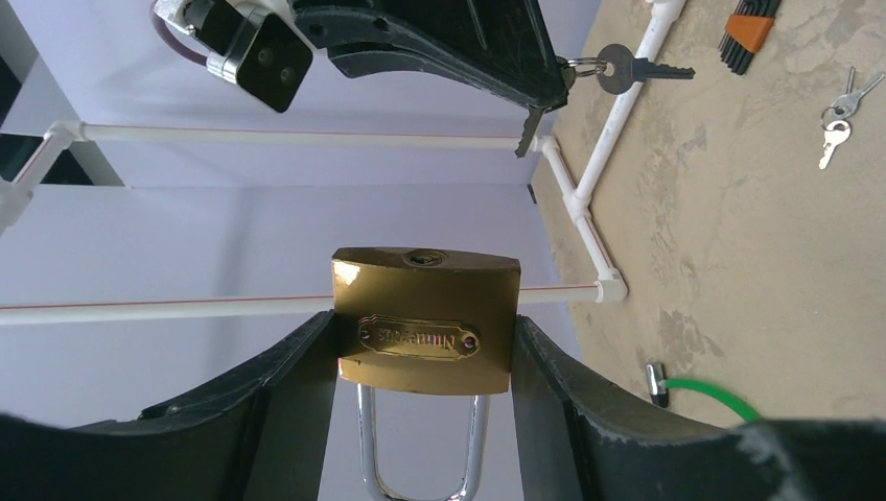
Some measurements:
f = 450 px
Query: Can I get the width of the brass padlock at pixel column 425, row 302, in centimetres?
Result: 5.4 cm
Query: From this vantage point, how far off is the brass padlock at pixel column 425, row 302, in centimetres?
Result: 13.2 cm
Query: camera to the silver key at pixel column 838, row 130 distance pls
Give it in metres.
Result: 0.368 m
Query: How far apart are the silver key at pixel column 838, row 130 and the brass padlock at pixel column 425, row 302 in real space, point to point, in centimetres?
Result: 42.1 cm
